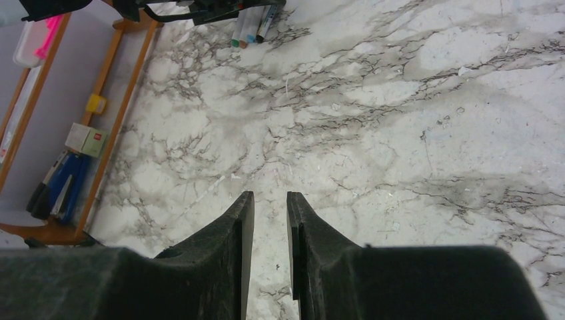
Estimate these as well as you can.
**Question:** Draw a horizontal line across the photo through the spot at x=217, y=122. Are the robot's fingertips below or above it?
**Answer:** below

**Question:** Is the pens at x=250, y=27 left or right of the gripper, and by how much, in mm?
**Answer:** left by 40 millimetres

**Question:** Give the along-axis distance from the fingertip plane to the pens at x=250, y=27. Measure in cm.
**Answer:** 34.0 centimetres

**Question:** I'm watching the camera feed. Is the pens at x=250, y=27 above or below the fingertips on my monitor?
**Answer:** above

